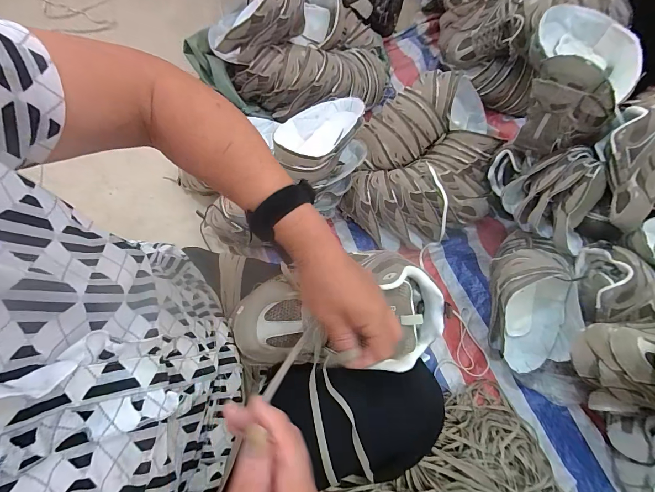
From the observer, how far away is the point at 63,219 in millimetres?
213

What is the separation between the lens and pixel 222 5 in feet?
4.250

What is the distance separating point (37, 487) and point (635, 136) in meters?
0.912

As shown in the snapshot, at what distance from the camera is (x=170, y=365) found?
26.4cm

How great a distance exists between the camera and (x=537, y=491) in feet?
2.063

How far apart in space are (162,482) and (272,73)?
88.0 cm

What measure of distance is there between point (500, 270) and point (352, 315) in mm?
519

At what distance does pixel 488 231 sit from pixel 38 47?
0.952 m

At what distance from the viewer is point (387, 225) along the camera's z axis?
0.830 m

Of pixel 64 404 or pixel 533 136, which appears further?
pixel 533 136

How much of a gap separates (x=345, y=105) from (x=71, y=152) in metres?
0.639

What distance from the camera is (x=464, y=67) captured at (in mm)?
1033

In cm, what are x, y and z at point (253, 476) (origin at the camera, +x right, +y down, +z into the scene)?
(-4.4, 13.8, 18.8)

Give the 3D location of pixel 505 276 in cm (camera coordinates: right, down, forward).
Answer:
(36.4, 6.2, 64.3)

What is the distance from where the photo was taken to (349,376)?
1.288 ft

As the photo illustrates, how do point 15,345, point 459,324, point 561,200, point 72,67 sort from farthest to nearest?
point 459,324
point 561,200
point 72,67
point 15,345

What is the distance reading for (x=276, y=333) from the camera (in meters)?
0.353

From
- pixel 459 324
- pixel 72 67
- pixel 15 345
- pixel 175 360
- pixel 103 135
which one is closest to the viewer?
pixel 15 345

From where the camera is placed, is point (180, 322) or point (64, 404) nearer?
point (64, 404)

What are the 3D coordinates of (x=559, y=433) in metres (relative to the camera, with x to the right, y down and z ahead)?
(0.535, 0.431, 0.724)

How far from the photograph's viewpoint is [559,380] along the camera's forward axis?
0.734m

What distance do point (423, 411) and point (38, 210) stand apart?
42.0 cm

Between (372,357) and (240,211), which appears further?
(240,211)
